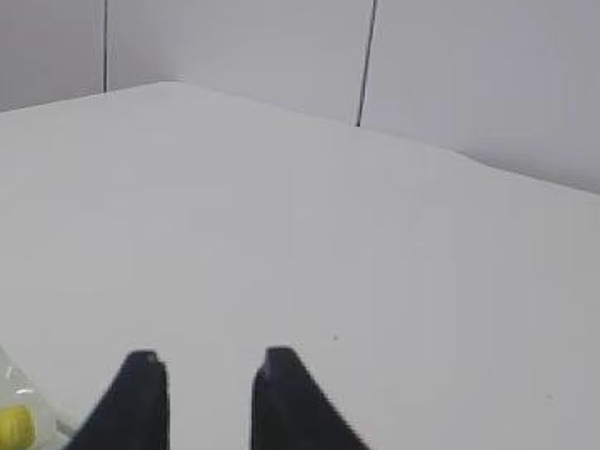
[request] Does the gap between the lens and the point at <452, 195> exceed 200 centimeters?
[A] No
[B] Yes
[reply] A
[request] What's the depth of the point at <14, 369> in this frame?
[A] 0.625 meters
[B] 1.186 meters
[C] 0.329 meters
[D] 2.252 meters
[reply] C
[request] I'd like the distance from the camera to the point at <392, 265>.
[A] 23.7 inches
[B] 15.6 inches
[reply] A
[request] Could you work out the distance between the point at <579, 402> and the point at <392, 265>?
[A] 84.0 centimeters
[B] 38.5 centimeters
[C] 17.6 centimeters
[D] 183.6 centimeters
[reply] C
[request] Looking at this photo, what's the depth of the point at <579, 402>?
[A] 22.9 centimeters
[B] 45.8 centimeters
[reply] B
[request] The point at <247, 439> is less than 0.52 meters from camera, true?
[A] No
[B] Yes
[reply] B
